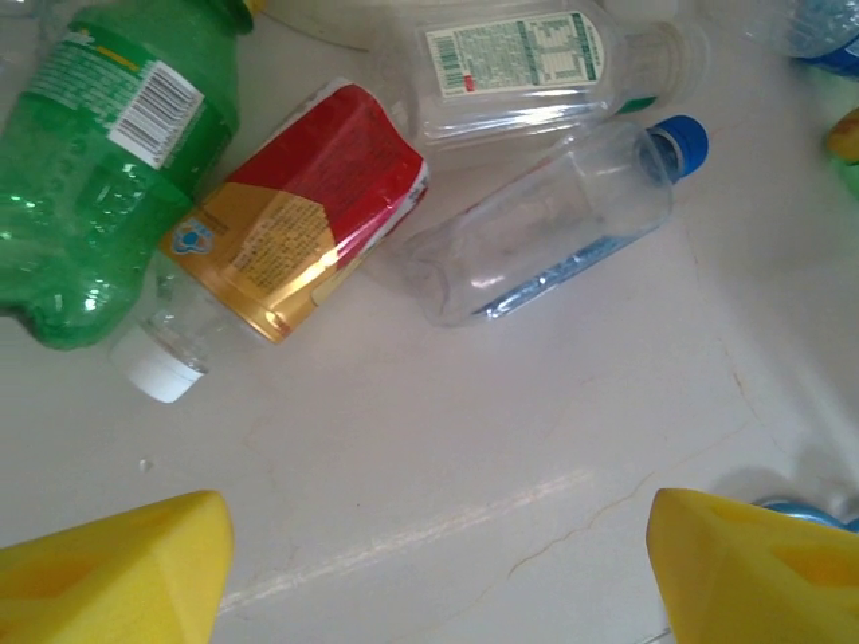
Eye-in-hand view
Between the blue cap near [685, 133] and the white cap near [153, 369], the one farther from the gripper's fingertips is the blue cap.
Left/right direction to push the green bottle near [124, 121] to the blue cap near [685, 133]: right.
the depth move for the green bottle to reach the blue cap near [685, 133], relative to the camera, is farther
